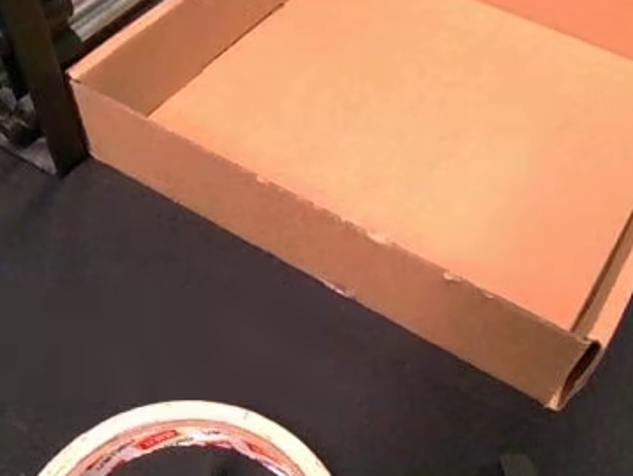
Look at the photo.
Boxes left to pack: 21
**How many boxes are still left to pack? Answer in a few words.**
21 boxes

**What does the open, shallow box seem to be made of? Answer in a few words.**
Folded cardboard

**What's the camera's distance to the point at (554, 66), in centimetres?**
32.5 centimetres

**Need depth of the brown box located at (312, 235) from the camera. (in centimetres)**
22.5 centimetres

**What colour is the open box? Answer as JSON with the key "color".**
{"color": "brown"}

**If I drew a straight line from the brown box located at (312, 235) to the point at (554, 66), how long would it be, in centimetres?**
17.0 centimetres

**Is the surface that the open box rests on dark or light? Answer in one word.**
Dark

